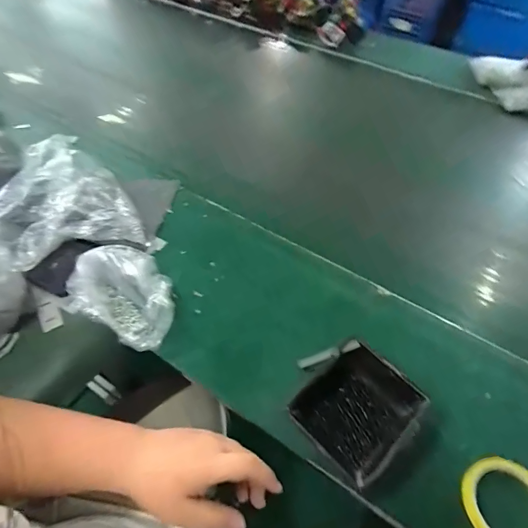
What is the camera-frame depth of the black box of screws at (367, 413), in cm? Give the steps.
Edge pixels: (307, 357), (400, 451)
True span across the line of sight ≈ 15.7 cm
Span in pixels = sqrt((400 - 307)^2 + (451 - 357)^2) = 132 px
Focal length ≈ 370 px
Distance from the camera = focal length * true span / span in pixels = 370 * 15.7 / 132 = 44.0 cm
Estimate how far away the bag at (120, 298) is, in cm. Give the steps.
Edge pixels: (75, 264), (173, 320)
True span across the line of sight ≈ 16.4 cm
Span in pixels = sqrt((173 - 75)^2 + (320 - 264)^2) = 113 px
Distance from the camera = focal length * true span / span in pixels = 370 * 16.4 / 113 = 53.7 cm
